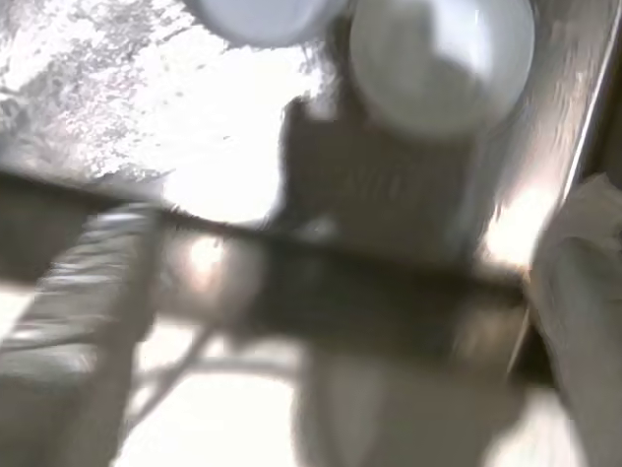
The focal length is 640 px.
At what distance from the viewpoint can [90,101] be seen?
0.456 meters

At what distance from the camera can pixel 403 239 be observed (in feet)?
1.530

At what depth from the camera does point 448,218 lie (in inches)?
18.32

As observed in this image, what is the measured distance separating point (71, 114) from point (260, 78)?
0.454 ft

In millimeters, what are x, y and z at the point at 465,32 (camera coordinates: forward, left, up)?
(426, -100, 131)

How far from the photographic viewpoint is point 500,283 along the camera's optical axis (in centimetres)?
47.0

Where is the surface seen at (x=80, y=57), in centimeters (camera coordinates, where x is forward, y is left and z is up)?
(45.3, 16.5, 12.5)

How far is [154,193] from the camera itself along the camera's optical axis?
0.463 metres

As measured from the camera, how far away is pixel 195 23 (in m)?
0.451

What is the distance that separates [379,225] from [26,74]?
275 millimetres

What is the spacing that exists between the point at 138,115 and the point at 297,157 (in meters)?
0.118

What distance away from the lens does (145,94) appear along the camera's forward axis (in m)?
0.456

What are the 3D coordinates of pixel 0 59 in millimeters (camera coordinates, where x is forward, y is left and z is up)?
(452, 222, 124)

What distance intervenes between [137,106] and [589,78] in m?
0.321

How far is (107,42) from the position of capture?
453 mm

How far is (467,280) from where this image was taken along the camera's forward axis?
467mm

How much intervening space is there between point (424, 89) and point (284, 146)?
10.4cm

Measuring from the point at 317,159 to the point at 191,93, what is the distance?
101mm
